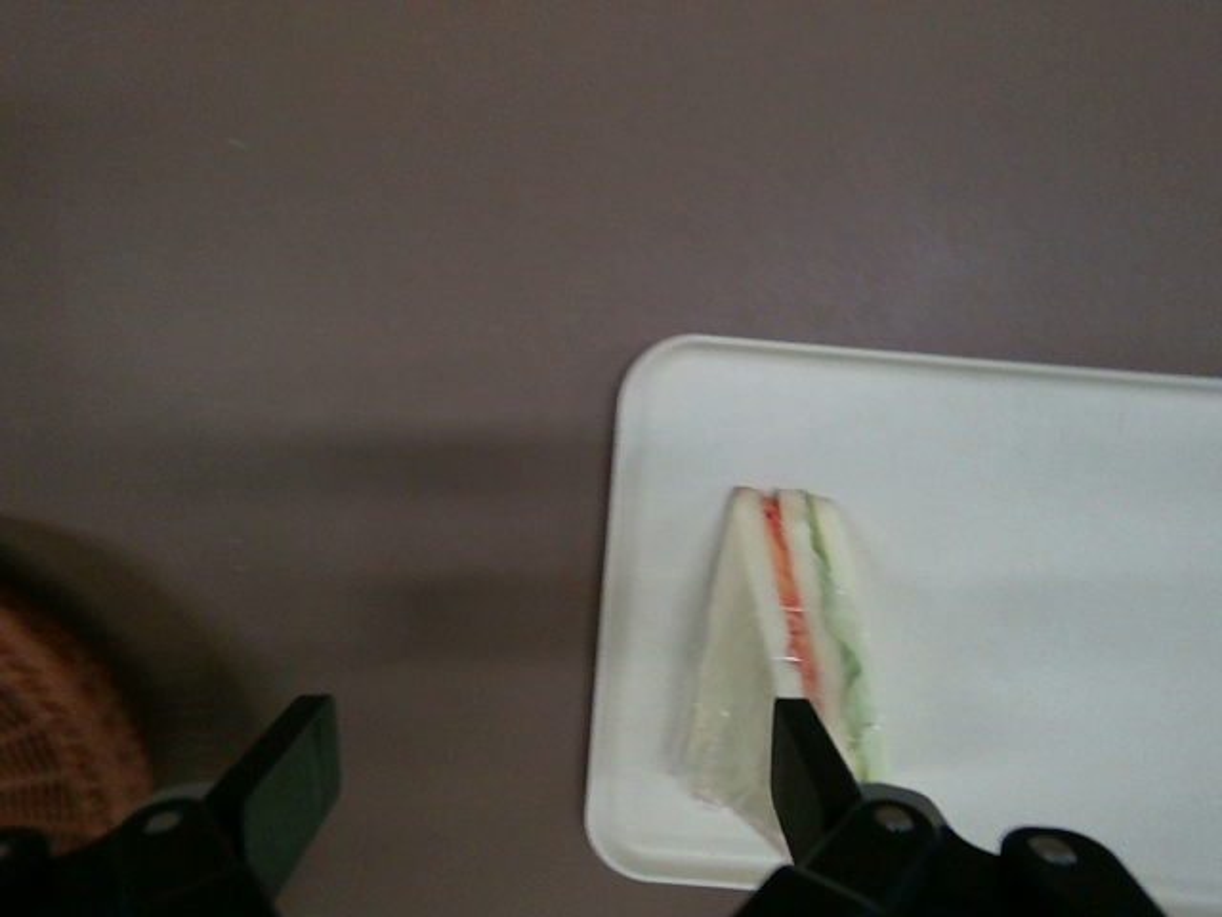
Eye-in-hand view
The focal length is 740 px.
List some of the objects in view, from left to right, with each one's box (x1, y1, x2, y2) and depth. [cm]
1. brown wicker basket: [0, 588, 153, 852]; 30.8 cm
2. white tray: [586, 336, 1222, 913]; 34.7 cm
3. wrapped sandwich: [684, 487, 882, 844]; 30.0 cm

